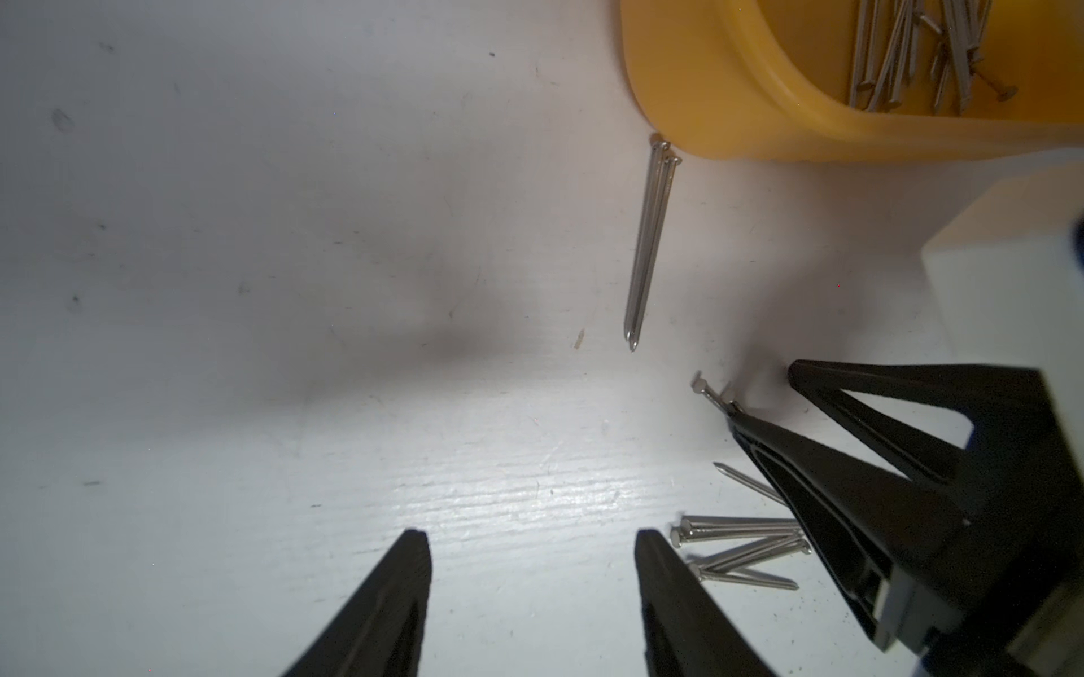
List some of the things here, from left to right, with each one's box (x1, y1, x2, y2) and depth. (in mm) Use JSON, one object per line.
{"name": "metal nail", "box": [624, 134, 671, 341], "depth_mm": 151}
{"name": "metal nail", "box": [628, 154, 682, 351], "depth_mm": 152}
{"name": "metal nail", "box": [884, 0, 914, 111], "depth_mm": 173}
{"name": "metal nail", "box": [942, 0, 972, 114], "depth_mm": 177}

